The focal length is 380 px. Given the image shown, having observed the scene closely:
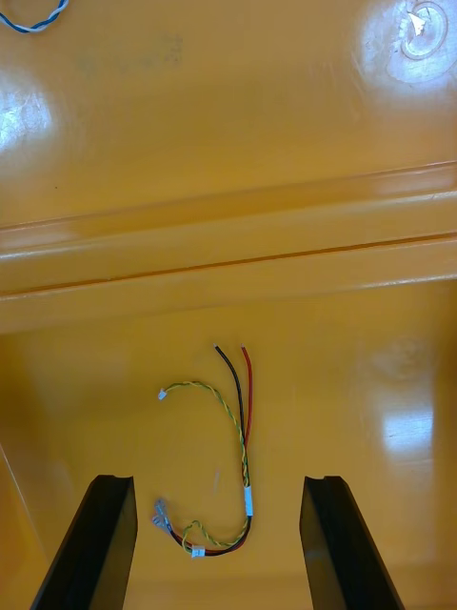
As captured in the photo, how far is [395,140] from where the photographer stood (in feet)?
0.574

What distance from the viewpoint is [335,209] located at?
123mm

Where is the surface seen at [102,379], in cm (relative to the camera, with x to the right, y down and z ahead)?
(-6.9, 4.4, 22.1)

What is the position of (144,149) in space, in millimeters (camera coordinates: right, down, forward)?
(-37, -75, 180)

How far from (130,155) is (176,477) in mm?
195

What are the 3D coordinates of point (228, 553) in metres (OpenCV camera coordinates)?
(0.005, 0.176, 0.263)

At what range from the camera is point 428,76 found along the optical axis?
16.6cm

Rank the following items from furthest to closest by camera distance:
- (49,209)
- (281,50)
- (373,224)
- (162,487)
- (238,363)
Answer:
(162,487) > (238,363) > (49,209) > (281,50) > (373,224)

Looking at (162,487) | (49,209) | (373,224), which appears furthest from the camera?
(162,487)

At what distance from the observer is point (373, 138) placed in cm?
17.5

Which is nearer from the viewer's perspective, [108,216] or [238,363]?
[108,216]

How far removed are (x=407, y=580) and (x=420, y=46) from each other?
33.2 cm

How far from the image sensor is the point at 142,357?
215 millimetres

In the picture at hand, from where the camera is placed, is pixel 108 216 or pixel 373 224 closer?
pixel 373 224

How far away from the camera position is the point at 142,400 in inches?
8.83

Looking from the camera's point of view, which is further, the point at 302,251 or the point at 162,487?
the point at 162,487

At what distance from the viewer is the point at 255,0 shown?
159 mm

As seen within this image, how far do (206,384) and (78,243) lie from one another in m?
0.119

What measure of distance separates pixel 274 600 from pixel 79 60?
1.198 ft

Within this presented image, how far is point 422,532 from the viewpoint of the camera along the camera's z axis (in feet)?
0.830

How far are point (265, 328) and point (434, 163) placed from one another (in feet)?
0.380

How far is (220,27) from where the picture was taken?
0.163 m

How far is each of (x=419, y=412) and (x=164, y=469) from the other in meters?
0.161
